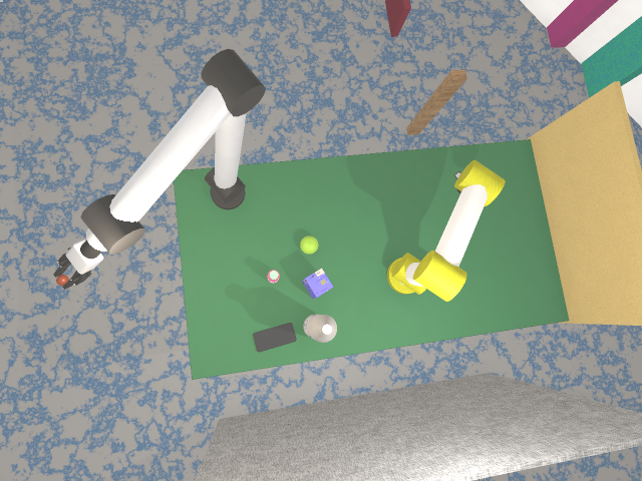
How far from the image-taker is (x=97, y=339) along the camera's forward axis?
2290 mm

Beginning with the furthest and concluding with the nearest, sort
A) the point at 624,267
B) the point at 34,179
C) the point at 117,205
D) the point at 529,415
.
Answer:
the point at 34,179
the point at 529,415
the point at 624,267
the point at 117,205

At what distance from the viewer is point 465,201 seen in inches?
54.96

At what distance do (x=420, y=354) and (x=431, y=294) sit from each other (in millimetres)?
881

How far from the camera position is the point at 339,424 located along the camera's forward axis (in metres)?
1.888

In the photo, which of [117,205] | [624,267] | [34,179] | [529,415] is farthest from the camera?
[34,179]

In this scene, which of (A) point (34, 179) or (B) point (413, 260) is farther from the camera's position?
(A) point (34, 179)

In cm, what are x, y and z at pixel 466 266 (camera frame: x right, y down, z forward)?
(57.8, 10.1, 176.9)

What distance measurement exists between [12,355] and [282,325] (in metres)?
1.541

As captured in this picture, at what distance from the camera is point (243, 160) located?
99.94 inches

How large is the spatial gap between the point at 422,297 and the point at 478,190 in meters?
0.502

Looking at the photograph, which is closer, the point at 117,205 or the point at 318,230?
the point at 117,205

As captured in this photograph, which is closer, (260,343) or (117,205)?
(117,205)

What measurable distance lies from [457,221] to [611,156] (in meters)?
0.606

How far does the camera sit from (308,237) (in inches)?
64.90

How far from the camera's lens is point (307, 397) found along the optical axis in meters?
2.378

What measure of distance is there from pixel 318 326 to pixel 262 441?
0.715 m

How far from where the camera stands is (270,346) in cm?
161.5

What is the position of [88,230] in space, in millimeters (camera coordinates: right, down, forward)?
(-549, -23, 1057)

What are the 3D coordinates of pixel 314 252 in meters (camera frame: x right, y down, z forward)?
(-0.024, 0.043, 1.660)

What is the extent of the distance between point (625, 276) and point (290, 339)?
116.0cm

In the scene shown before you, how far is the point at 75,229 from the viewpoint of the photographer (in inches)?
92.97

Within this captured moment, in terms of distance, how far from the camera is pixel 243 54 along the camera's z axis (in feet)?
8.666
